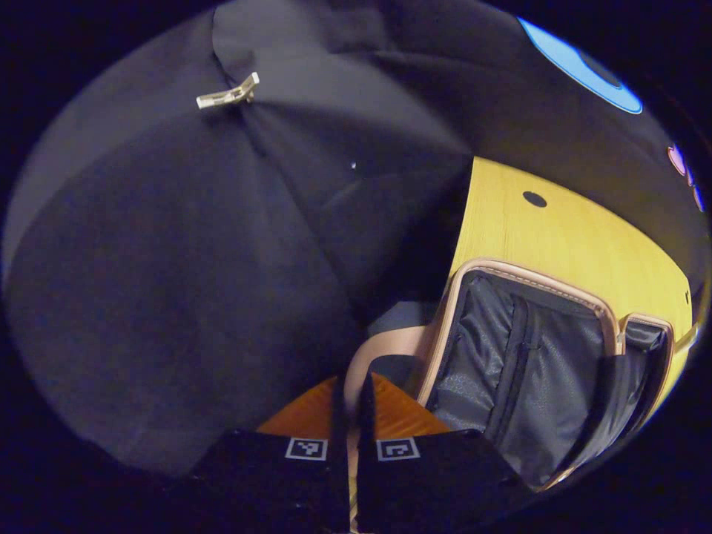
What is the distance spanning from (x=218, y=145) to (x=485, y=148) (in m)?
0.54

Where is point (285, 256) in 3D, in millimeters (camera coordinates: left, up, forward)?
(133, 23, 439)

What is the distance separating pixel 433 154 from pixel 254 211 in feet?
1.32

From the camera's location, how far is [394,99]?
0.34m

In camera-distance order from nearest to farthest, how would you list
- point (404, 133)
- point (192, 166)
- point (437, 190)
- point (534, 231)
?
1. point (192, 166)
2. point (534, 231)
3. point (404, 133)
4. point (437, 190)

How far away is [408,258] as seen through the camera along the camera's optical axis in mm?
797

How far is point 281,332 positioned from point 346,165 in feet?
1.37

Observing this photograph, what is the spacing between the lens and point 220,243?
13.36 inches

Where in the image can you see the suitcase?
(533, 371)

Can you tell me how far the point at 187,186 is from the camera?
26.2cm

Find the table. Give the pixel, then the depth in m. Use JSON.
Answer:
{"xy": [548, 230], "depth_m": 0.325}

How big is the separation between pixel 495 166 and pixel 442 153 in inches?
5.36

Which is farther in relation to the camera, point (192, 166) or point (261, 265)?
point (261, 265)

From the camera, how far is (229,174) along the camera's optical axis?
308 millimetres

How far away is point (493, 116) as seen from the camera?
1.063 feet

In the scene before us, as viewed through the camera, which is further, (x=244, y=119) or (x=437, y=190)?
(x=437, y=190)

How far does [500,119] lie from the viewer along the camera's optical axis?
1.058 feet

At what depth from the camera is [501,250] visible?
30.7 cm

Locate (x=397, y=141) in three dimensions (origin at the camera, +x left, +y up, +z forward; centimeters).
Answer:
(-8.2, 29.2, 42.5)
